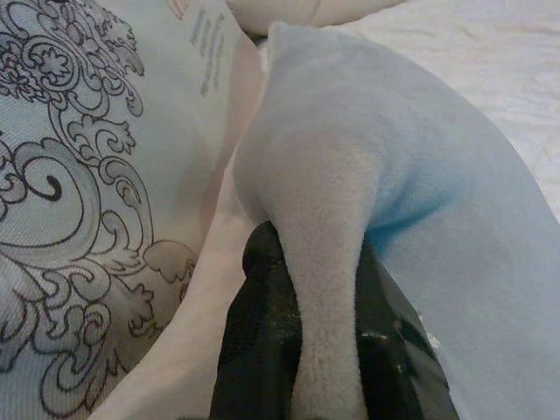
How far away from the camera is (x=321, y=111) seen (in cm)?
10.0

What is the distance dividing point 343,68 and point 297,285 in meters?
0.136

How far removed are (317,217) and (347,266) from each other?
1.1 centimetres

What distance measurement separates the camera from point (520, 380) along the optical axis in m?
0.099

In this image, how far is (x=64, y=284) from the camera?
15.4cm

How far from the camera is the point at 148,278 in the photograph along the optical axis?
0.205 m

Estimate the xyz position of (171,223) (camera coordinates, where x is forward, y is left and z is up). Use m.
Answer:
(0.250, 0.079, -0.008)

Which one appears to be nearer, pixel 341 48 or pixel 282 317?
pixel 282 317

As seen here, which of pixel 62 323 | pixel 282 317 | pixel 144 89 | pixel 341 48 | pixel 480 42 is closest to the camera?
pixel 282 317

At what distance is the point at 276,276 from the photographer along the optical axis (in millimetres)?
65

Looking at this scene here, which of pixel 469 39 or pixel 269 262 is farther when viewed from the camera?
pixel 469 39

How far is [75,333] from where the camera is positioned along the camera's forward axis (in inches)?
5.92

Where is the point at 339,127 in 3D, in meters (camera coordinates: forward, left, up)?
(0.086, -0.014, 0.020)

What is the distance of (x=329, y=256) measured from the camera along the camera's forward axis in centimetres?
6.5

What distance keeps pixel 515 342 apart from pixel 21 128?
214 mm

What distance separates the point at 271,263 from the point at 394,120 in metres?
0.057

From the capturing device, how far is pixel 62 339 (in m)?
0.144

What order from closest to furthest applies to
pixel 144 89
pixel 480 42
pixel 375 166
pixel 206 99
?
pixel 375 166 → pixel 144 89 → pixel 206 99 → pixel 480 42

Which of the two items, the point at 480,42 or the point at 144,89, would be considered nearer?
the point at 144,89

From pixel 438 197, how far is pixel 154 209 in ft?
0.607

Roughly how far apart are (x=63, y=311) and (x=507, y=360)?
16.4 centimetres

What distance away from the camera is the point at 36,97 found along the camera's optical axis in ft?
0.590

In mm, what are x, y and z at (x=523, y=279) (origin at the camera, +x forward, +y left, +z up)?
(114, -78, -22)
